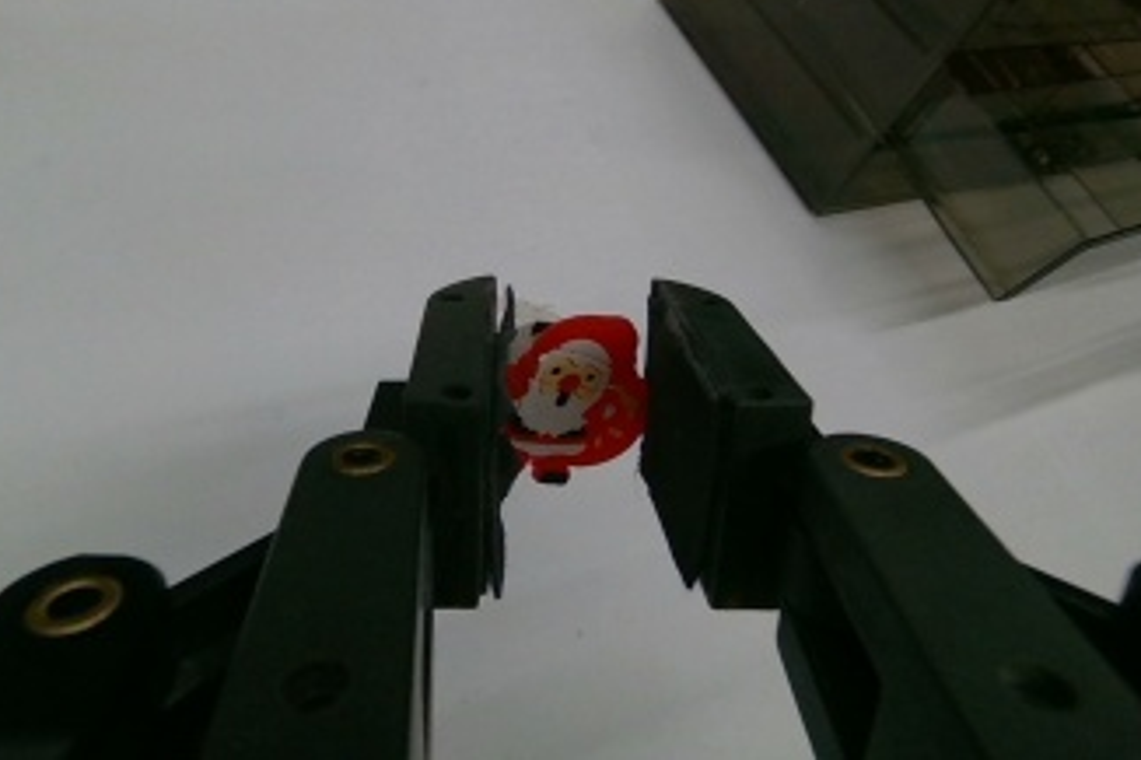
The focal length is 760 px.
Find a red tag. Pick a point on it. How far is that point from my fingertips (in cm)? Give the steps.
Where the fingertips would meet: pixel (590, 383), depth ≈ 11.2 cm
Red tag: pixel (575, 383), depth ≈ 10.2 cm
Ahead = object depth - fingertip depth = 10.2 - 11.2 = -1.0 cm
Right of the fingertips ≈ -0.3 cm
Down from the fingertips ≈ -0.1 cm
Total distance = sqrt(ahead^2 + right^2 + down^2) = sqrt((-1.0)^2 + (-0.3)^2 + (-0.1)^2) = 1.0 cm
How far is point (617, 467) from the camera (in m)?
0.201
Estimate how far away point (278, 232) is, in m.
0.214
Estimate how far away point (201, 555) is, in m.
0.165
